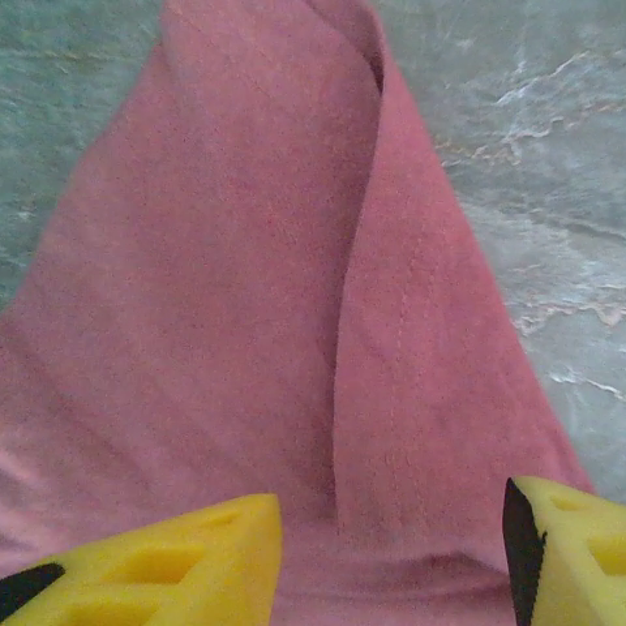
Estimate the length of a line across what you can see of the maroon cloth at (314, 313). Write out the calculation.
True span ≈ 12.6 cm
Endpoints: (4, 313), (506, 313)
Span in pixels = 506 - 4 = 502 px
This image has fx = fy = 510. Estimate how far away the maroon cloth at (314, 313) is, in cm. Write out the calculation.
Distance from the camera = focal length × true span / span in pixels = 510 × 12.6 / 502 = 12.8 cm
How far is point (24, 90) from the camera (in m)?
0.119
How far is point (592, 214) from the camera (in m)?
0.136
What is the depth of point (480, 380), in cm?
13.9
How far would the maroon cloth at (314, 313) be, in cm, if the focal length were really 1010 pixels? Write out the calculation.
Distance from the camera = focal length × true span / span in pixels = 1010 × 12.6 / 502 = 25.4 cm
